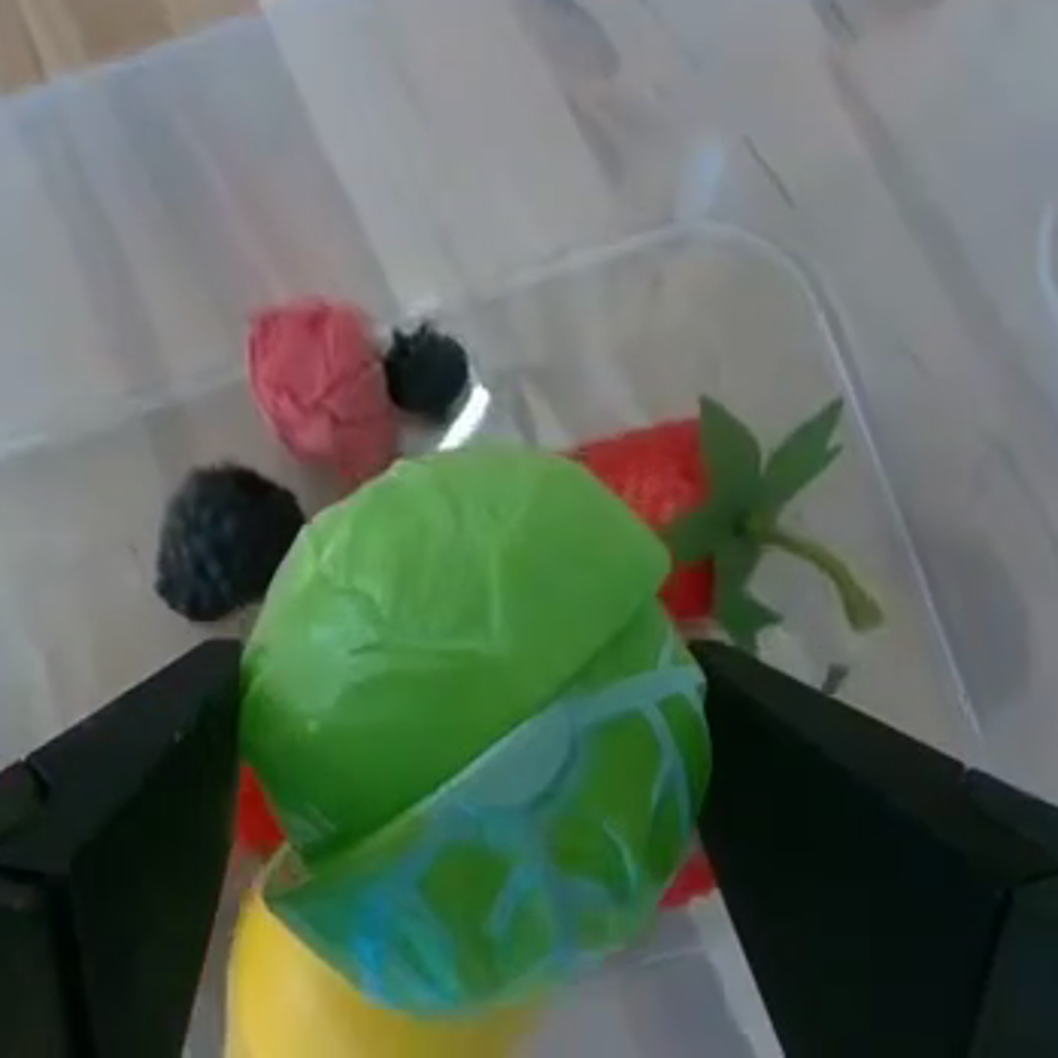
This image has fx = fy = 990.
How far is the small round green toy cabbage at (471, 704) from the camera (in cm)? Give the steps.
Real size ≈ 5.1 cm
Edge pixels: (433, 455), (517, 1000)
Size in the image = √((517 - 433)² + (1000 - 455)²) = 551 px
Depth = focal length × real size / size in the image = 990 × 5.1 / 551 = 9.2 cm
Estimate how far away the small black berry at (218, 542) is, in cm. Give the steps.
Real size ≈ 2.5 cm
Edge pixels: (179, 610), (259, 474)
Size in the image = √((259 - 179)² + (610 - 474)²) = 158 px
Depth = focal length × real size / size in the image = 990 × 2.5 / 158 = 15.7 cm
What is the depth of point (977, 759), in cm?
15.4
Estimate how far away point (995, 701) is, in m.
0.155
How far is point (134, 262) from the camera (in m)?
0.180
